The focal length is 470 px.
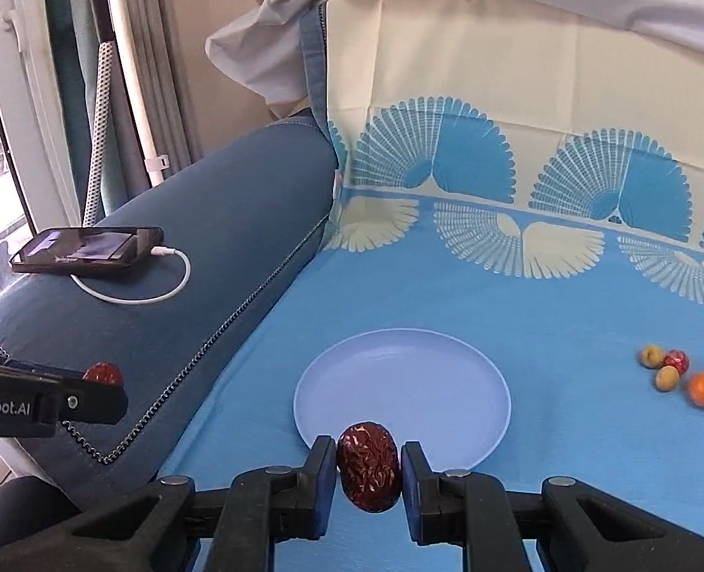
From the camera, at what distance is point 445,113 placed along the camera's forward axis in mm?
701

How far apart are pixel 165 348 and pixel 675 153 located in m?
0.747

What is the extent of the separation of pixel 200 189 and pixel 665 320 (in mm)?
608

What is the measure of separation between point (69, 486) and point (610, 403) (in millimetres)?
496

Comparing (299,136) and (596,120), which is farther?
(299,136)

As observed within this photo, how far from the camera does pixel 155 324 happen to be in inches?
15.90

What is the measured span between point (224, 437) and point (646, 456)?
0.394 m

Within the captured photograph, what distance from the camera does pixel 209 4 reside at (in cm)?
94.1

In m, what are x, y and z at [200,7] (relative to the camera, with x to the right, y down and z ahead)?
(-0.364, -0.676, 0.950)

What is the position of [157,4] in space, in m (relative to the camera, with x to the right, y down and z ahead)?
(-0.455, -0.671, 0.900)

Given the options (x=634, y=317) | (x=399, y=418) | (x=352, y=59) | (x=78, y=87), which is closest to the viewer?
(x=399, y=418)

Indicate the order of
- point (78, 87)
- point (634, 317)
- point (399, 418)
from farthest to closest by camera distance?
point (78, 87) → point (634, 317) → point (399, 418)

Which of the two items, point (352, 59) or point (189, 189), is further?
point (352, 59)

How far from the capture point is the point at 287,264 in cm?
63.9

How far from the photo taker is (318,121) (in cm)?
78.0

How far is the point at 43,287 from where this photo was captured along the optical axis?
0.371 m

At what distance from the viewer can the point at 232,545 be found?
0.064m

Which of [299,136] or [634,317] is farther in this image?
[299,136]

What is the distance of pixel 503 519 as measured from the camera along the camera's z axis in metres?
0.072

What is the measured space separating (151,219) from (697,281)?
735 mm

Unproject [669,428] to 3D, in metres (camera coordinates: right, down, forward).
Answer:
(0.312, 0.132, 0.373)

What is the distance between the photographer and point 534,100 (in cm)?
65.1

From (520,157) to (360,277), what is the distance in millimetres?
318
